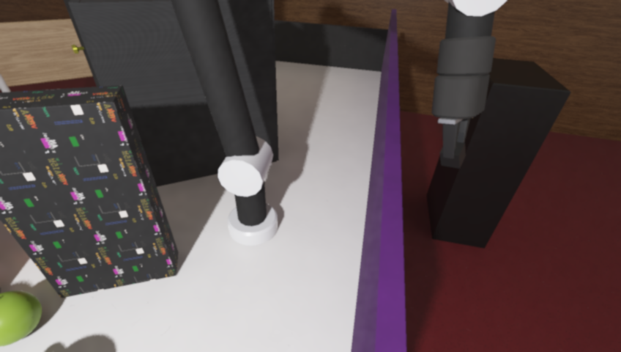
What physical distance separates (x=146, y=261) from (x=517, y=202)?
1.951 metres

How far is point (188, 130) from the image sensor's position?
69.2 centimetres

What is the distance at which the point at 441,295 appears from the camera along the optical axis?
4.260ft

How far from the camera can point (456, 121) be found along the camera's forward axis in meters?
0.424

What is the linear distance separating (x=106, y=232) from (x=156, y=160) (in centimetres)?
27.9

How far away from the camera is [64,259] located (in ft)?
1.512

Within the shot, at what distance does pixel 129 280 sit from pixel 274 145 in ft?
1.438

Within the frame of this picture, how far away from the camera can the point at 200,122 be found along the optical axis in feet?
2.275

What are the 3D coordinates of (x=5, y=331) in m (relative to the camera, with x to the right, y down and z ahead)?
(-0.406, 0.207, 0.414)

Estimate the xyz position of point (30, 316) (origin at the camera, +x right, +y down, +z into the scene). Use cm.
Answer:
(-39.4, 19.7, 43.7)

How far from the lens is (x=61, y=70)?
4.796 feet

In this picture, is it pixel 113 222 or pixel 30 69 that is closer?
pixel 113 222

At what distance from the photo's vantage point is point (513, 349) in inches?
44.52

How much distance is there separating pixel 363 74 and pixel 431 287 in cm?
98.7

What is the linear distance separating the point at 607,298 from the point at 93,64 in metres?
1.943

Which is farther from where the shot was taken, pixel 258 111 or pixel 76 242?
pixel 258 111

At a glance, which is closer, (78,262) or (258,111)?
(78,262)

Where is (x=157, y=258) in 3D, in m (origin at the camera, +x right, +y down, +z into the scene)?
(-0.251, 0.135, 0.508)

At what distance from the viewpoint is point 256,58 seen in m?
0.664

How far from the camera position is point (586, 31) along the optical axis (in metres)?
2.111

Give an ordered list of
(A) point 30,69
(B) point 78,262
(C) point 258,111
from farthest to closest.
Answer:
1. (A) point 30,69
2. (C) point 258,111
3. (B) point 78,262

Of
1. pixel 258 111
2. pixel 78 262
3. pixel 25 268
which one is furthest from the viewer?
pixel 258 111

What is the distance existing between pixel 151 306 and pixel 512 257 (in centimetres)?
156.6
